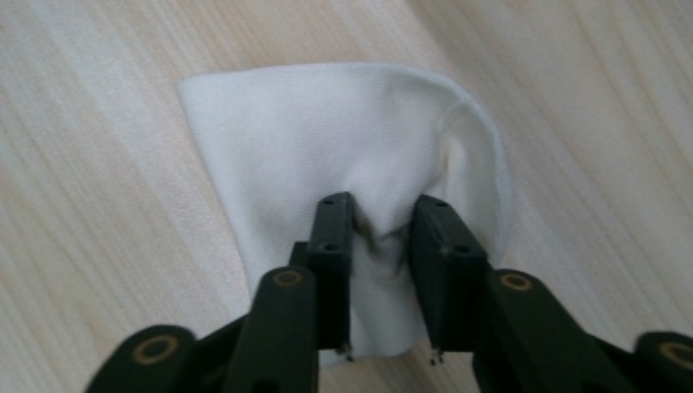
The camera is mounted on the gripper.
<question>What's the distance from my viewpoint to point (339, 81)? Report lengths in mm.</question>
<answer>Roughly 92 mm.</answer>
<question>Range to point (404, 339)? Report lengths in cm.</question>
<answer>Roughly 9.5 cm.</answer>
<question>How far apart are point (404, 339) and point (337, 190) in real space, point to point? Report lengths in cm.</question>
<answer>Roughly 4.4 cm.</answer>
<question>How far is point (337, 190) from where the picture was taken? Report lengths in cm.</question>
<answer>Roughly 9.6 cm.</answer>
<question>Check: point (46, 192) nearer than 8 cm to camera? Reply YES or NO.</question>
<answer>NO.</answer>
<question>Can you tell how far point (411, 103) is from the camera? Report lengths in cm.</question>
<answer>Roughly 9.4 cm.</answer>
